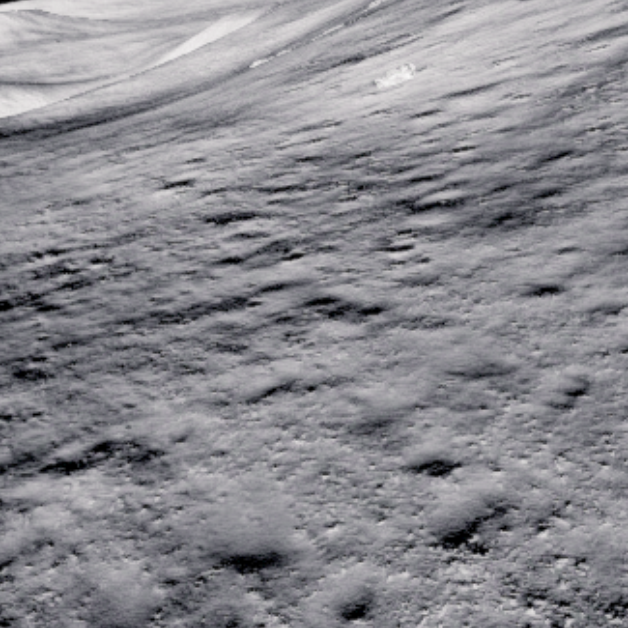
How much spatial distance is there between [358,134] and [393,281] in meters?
11.3

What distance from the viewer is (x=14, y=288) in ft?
58.0

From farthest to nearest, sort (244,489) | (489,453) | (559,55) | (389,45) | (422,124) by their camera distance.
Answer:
(389,45) > (559,55) > (422,124) > (244,489) > (489,453)

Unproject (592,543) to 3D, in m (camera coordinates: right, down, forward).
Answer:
(2.83, 2.26, 6.83)

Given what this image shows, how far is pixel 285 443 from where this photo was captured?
9335 mm

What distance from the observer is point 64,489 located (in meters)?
9.60

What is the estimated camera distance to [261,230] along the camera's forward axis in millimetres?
16860

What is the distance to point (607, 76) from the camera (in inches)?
749

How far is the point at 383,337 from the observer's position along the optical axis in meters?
11.0

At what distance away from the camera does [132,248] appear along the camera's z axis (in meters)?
18.3

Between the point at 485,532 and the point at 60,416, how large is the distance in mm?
7511

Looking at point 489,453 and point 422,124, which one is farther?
point 422,124

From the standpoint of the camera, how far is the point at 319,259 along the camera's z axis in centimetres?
1435

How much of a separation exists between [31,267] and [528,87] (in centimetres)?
1747

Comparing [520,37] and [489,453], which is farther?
[520,37]

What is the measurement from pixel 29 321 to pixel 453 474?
11.4 meters

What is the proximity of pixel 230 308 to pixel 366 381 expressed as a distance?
436 cm

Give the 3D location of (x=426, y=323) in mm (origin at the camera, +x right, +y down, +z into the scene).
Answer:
(1969, 101, 11068)

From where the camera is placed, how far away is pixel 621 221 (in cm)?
1212

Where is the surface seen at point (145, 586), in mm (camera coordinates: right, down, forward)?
(-1925, 3025, 7786)

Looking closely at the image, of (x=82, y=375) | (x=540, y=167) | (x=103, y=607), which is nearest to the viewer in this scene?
(x=103, y=607)

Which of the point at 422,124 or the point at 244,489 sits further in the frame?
the point at 422,124

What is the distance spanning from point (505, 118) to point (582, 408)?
43.0 ft
